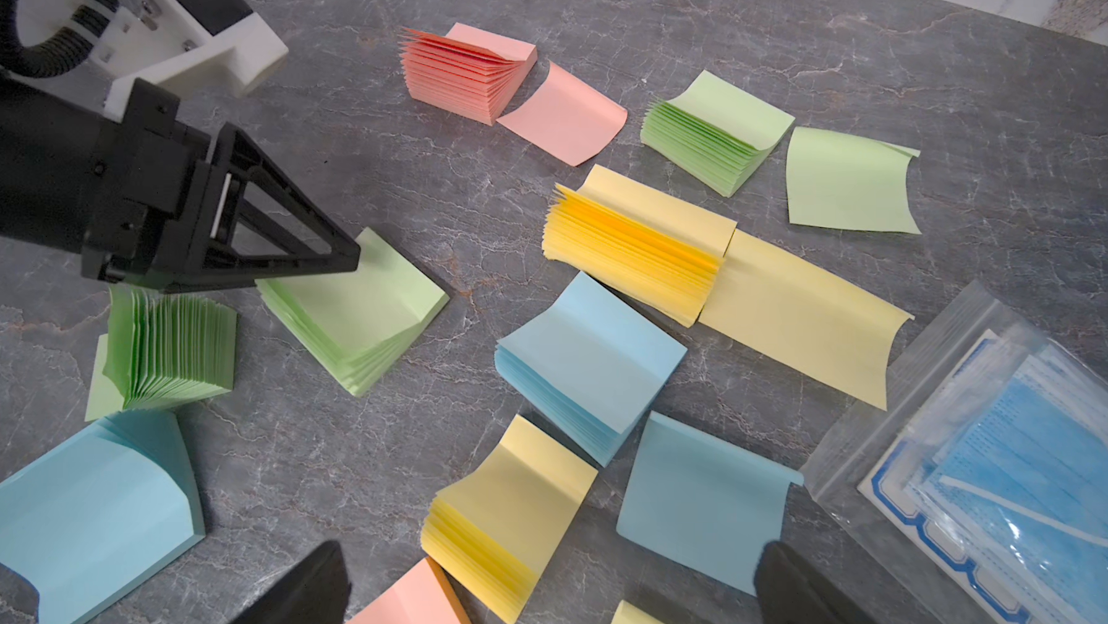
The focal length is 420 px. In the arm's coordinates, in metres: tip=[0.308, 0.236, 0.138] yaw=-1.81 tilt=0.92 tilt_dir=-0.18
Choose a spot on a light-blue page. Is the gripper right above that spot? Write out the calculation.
Light-blue page: pixel (706, 491)
Where the gripper would land: (570, 557)
Offset right in the image ~ 0.070 m
Offset up in the image ~ 0.029 m
Image right, in the arm's axes = (cos(yaw), sin(yaw)) = (cos(-1.81), sin(-1.81)) = (-0.237, -0.972)
Image up, in the arm's axes = (-sin(yaw), cos(yaw)) = (0.972, -0.237)
Move = offset right * image right + offset up * image up = 0.070 * (-0.237, -0.972) + 0.029 * (0.972, -0.237) = (0.012, -0.075) m
Target = tip + move = (0.308, 0.236) + (0.012, -0.075) = (0.320, 0.161) m
Distance to move = sqrt(0.012**2 + (-0.075)**2) = 0.076 m
Lined up (within 0.02 m)? 0.076 >= 0.02, so no
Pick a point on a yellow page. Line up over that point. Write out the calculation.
Yellow page: pixel (784, 306)
Where the gripper would land: (570, 557)
Offset right in the image ~ 0.131 m
Offset up in the image ~ 0.130 m
Image right, in the arm's axes = (cos(yaw), sin(yaw)) = (cos(-1.81), sin(-1.81)) = (-0.237, -0.972)
Image up, in the arm's axes = (-sin(yaw), cos(yaw)) = (0.972, -0.237)
Move = offset right * image right + offset up * image up = 0.131 * (-0.237, -0.972) + 0.130 * (0.972, -0.237) = (0.095, -0.158) m
Target = tip + move = (0.308, 0.236) + (0.095, -0.158) = (0.403, 0.078) m
Distance to move = sqrt(0.095**2 + (-0.158)**2) = 0.184 m
Already lined up (within 0.02 m)? 0.184 >= 0.02, so no
